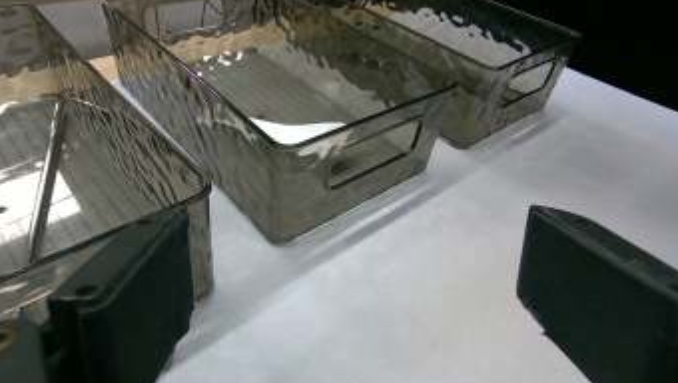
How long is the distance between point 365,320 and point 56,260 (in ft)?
0.499

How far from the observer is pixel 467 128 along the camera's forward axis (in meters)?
0.369

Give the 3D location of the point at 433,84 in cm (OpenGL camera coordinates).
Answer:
(6.8, 7.7, -31.5)

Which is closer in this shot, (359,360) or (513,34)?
(359,360)

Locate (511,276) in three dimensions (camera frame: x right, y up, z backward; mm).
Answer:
(109, -54, -276)

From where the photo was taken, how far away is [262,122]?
36.2 centimetres

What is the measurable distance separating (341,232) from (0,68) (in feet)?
0.961

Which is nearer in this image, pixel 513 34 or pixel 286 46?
pixel 286 46

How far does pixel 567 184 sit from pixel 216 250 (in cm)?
28.5

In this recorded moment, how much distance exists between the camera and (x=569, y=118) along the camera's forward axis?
0.454m

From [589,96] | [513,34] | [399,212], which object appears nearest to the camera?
[399,212]

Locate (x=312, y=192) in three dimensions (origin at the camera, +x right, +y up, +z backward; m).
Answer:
(-0.016, -0.001, -0.255)

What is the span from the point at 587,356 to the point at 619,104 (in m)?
0.514

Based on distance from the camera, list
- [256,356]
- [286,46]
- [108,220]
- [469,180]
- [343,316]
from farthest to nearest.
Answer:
1. [286,46]
2. [469,180]
3. [108,220]
4. [343,316]
5. [256,356]

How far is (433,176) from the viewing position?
13.61 inches

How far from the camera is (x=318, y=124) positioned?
353 mm

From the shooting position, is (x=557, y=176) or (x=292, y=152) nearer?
(x=292, y=152)

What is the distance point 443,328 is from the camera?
0.239m

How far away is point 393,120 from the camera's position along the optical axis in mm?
268

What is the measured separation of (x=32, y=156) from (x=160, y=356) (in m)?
0.290

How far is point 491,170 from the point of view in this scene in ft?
1.191

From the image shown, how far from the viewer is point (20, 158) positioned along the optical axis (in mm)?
292

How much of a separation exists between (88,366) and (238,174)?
213 millimetres
